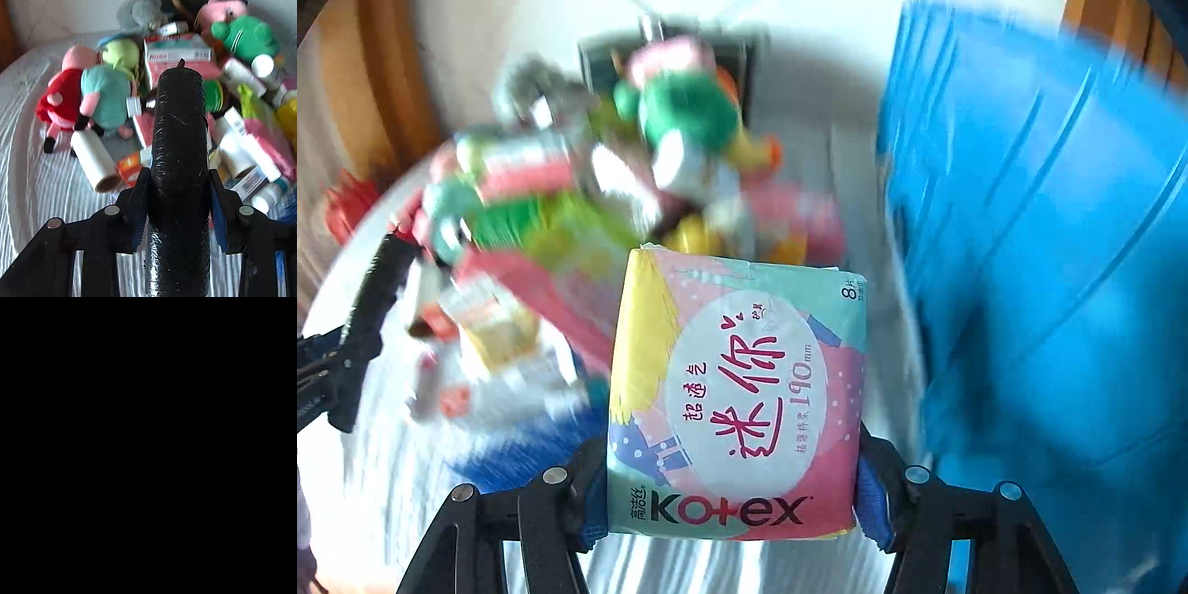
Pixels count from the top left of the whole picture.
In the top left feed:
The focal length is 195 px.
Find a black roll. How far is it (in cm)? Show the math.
Position in the image: (179, 160)
Opposite edges: (148, 180), (209, 182)
Span in pixels = √((209 - 148)² + (182 - 180)²) = 61 px
Real span ≈ 3.5 cm
Distance = focal length × real span / span in pixels = 195 × 3.5 / 61 = 11.2 cm
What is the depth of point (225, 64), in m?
0.301
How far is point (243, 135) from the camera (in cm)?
24.6
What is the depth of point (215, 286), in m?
0.166
